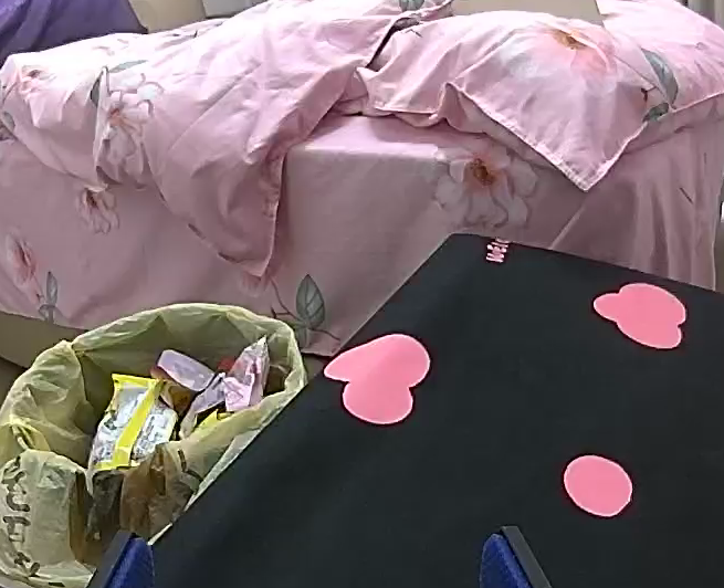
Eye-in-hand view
Quick one: depth of the surface at (637, 287)?
52.4 centimeters
distance from camera to the surface at (719, 96)?
69.4 centimeters
For the surface at (720, 350) and the surface at (264, 487), which is farther from the camera?
The surface at (720, 350)
How far does the surface at (720, 350) sit from the surface at (684, 72)?
34.4 centimeters
For this image, determine the depth of the surface at (710, 426).
37.5 centimeters
Can you tell how much farther the camera is from the surface at (128, 93) than from the surface at (684, 72)?
10.3 centimeters
Now find how far the surface at (637, 287) is from the surface at (264, 487).
34.9 centimeters
